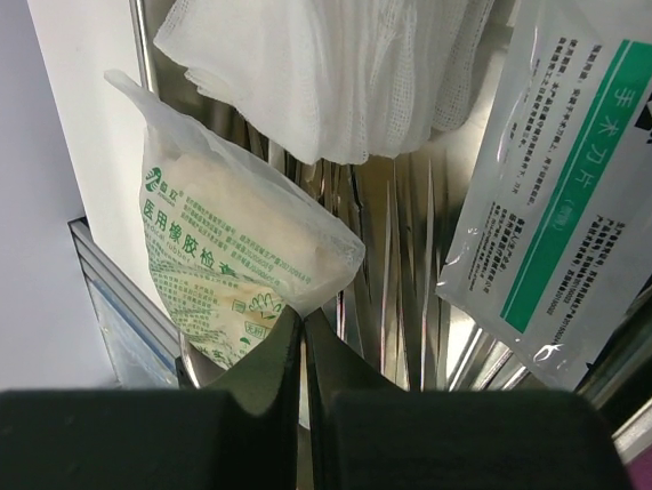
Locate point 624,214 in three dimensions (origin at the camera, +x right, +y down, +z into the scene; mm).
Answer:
(62, -6, 94)

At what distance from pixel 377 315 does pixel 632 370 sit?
0.290 feet

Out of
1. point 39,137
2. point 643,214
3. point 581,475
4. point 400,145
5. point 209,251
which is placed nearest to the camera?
point 581,475

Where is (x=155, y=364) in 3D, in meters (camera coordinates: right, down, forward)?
(-0.168, 0.119, 0.428)

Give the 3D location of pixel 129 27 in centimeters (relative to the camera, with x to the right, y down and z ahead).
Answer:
(-10.1, -11.2, 22.3)

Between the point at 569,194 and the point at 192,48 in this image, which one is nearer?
the point at 569,194

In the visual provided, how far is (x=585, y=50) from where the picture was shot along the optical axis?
0.303ft

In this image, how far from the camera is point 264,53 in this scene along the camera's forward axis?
10.8 centimetres

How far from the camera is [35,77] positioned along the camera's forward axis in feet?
1.234

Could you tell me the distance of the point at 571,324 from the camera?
111mm

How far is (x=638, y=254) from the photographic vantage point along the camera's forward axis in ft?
0.313

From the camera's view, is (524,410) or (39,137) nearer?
(524,410)

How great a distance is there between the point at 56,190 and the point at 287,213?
0.408 metres

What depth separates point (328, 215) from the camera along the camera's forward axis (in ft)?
0.422

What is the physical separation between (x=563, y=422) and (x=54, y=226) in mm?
521

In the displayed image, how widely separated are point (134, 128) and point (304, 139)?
201 millimetres

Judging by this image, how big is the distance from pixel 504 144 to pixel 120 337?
483mm

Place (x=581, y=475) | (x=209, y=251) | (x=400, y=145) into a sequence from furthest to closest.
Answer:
(x=209, y=251) > (x=400, y=145) > (x=581, y=475)

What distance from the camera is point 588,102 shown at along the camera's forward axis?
3.66 inches

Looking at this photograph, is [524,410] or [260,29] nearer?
[524,410]

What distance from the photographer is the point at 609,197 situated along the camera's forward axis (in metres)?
0.094

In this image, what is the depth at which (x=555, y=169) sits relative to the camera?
10.2 centimetres

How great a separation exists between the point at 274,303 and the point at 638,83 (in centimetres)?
10.1
